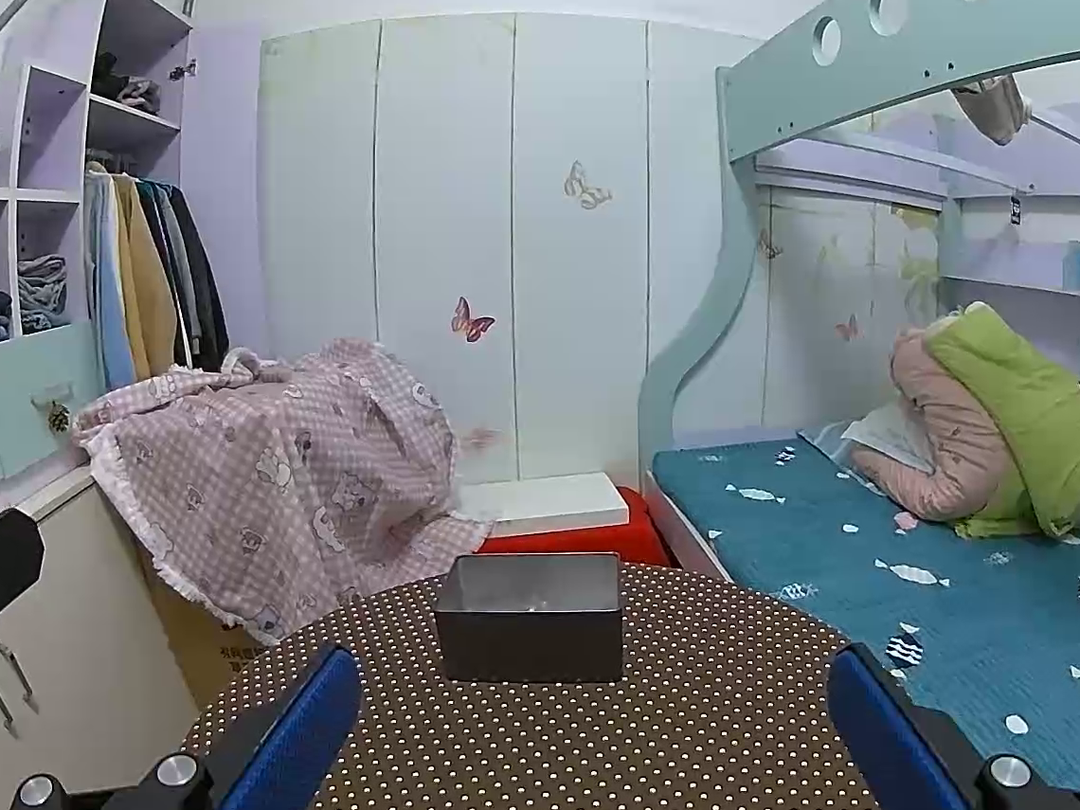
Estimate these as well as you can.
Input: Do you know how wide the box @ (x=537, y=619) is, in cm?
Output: 14.0 cm
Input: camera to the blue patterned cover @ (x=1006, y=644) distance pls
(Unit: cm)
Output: 81.8 cm
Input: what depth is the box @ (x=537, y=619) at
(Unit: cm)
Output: 42.1 cm
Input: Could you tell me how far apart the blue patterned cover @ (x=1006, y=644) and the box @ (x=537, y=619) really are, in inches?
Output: 34.9 in
